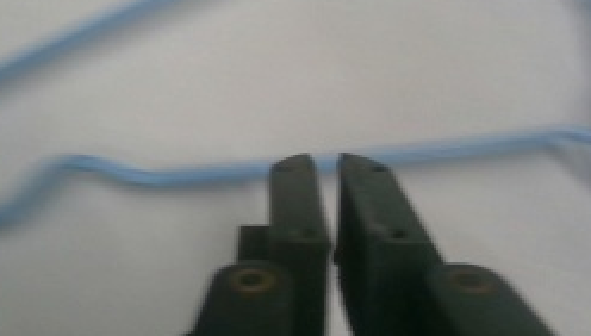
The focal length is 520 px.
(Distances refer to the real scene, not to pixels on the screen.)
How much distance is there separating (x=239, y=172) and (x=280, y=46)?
4.2cm

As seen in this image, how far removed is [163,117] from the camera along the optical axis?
150mm

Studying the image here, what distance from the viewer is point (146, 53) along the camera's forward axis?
0.509 feet

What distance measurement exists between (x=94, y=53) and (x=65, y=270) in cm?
6.5

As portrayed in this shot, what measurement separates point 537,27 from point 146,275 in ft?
0.465

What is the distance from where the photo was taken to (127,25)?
157 millimetres

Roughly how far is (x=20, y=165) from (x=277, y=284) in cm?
10.8

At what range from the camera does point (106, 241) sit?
0.138m

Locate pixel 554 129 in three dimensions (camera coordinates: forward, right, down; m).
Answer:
(0.158, 0.078, -0.011)

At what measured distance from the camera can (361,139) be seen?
15.3 cm

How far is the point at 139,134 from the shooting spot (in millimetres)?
148

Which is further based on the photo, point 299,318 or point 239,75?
point 239,75

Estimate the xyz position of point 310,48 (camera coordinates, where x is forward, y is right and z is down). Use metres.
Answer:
(0.160, 0.005, -0.037)

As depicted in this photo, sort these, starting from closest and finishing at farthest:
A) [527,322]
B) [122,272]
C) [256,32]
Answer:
[527,322] < [122,272] < [256,32]

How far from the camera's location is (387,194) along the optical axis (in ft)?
0.277

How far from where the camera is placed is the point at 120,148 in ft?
0.479

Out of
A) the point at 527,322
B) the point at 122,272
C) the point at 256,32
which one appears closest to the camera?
the point at 527,322

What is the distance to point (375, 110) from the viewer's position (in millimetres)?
155

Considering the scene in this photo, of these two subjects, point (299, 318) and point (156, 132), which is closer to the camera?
point (299, 318)

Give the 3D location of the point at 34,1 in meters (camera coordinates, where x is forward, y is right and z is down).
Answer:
(0.157, -0.081, -0.052)

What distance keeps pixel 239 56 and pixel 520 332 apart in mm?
120

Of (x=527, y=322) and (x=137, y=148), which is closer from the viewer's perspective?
(x=527, y=322)

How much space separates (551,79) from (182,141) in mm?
115
